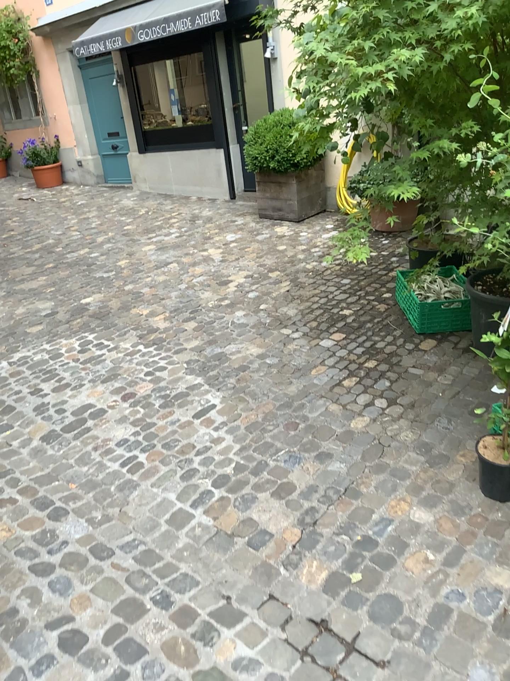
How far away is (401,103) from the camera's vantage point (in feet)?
7.74

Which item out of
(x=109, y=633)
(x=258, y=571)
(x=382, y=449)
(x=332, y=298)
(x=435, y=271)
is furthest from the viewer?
(x=332, y=298)

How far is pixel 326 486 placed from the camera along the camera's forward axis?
7.69ft

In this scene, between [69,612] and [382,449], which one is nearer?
[69,612]

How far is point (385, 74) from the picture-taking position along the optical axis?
6.14 feet

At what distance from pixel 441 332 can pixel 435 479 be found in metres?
1.36

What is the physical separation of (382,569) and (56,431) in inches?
70.4

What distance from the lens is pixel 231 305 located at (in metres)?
4.27

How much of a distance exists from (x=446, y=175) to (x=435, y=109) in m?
0.29

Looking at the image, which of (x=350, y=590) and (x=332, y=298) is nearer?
(x=350, y=590)

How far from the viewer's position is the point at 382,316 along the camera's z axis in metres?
3.85

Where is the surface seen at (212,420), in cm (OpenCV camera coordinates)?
(-21, 44, 287)

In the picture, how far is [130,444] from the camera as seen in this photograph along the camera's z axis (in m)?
2.75

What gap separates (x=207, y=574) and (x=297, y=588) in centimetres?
32

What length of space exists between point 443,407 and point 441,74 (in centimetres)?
150

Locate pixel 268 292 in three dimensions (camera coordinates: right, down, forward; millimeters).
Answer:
(113, -317, 4445)

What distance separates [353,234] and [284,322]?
1807mm

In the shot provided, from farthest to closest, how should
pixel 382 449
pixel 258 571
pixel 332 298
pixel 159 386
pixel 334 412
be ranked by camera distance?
pixel 332 298
pixel 159 386
pixel 334 412
pixel 382 449
pixel 258 571

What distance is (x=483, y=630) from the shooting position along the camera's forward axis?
1.71 metres

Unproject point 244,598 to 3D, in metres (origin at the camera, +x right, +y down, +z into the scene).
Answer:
(-0.03, 0.88, 1.88)

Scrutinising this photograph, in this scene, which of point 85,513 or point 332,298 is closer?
point 85,513

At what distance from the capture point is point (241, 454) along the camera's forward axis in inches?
102

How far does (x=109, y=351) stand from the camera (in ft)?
12.2
